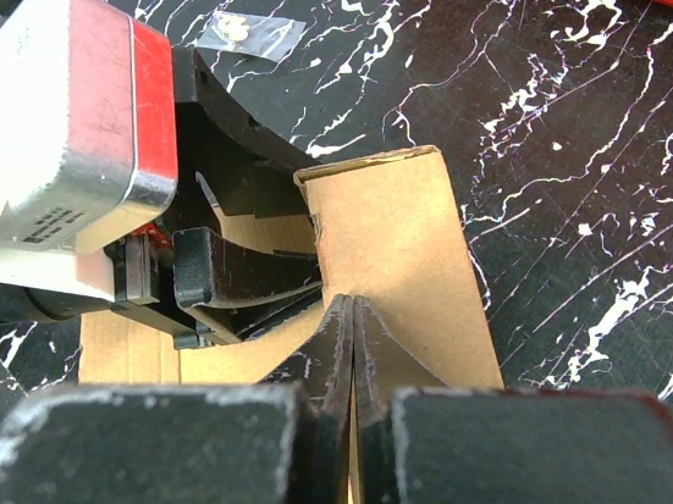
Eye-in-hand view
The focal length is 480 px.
Question: Does the point at (432,38) or the point at (332,171) sit farther from the camera?
Answer: the point at (432,38)

Question: Of the two, the point at (509,147) and the point at (403,300), which one is farther back?
Answer: the point at (509,147)

Question: the depth at the point at (77,250)?
Answer: about 12 centimeters

Question: How far away from the viewer does the point at (279,441) sit?
Answer: about 3 centimeters

Question: Estimate depth: the point at (552,349).
Answer: about 22 centimeters

